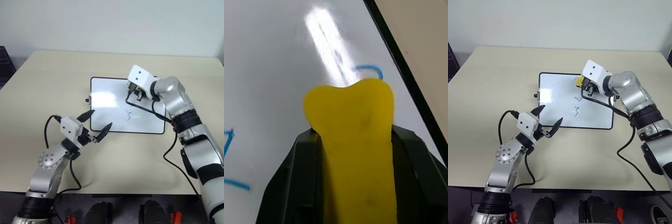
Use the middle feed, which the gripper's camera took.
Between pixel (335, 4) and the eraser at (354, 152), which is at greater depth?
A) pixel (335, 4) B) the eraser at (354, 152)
A)

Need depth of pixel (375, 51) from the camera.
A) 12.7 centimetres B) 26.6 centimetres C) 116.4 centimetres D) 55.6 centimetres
A)

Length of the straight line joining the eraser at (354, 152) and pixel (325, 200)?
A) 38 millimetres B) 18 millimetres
B)

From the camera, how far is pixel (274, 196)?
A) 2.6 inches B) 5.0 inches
A)

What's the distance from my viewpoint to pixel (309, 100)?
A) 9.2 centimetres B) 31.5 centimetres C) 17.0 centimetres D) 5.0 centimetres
A)

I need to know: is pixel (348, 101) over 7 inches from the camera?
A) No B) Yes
A)

